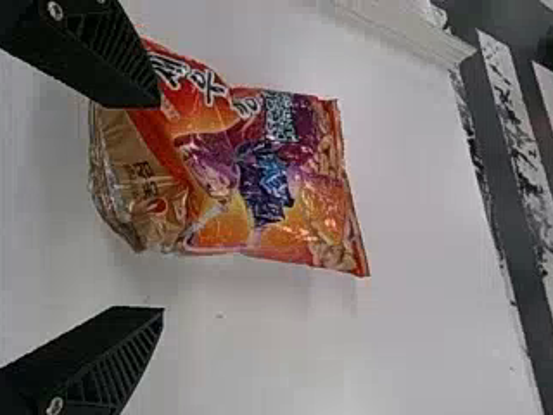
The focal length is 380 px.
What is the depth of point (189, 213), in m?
0.233
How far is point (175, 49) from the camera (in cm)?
32.4
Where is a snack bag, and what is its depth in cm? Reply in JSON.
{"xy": [218, 173], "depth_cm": 24.2}
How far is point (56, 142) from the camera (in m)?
0.250
